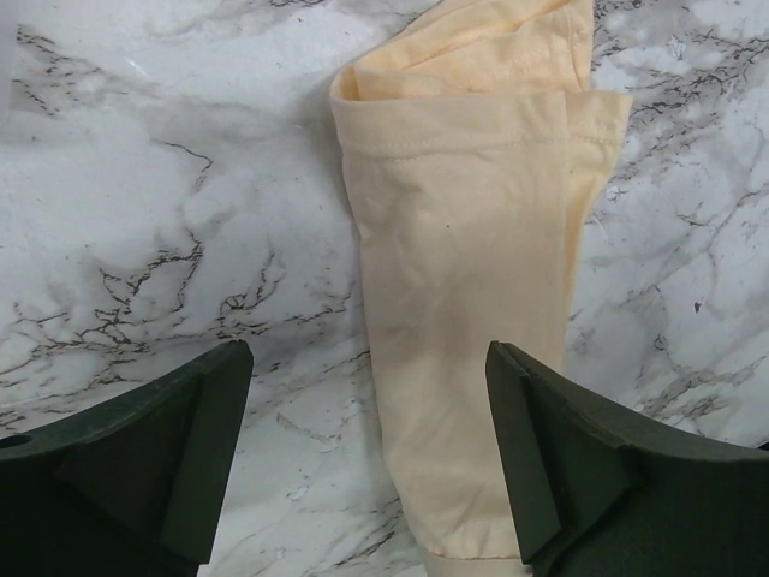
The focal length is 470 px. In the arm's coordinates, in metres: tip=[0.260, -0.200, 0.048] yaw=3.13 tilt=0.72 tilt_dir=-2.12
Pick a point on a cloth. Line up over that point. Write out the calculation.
Cloth: pixel (478, 138)
Going straight down, the gripper lands at: (332, 320)
Offset right in the picture ≈ 0.045 m
Offset up in the picture ≈ 0.067 m
Picture right, in the arm's axes = (cos(yaw), sin(yaw)) = (cos(3.13), sin(3.13)) = (-1.000, 0.012)
Picture up, in the arm's axes = (-sin(yaw), cos(yaw)) = (-0.012, -1.000)
Move = offset right × picture right + offset up × picture up = 0.045 × (-1.000, 0.012) + 0.067 × (-0.012, -1.000) = (-0.046, -0.066) m
Goal = tip + move = (0.260, -0.200) + (-0.046, -0.066) = (0.214, -0.266) m
Length of the move = √((-0.046)² + (-0.066)²) = 0.080 m
Lined up before moving (within 0.02 m)? 0.080 ≥ 0.02, so no
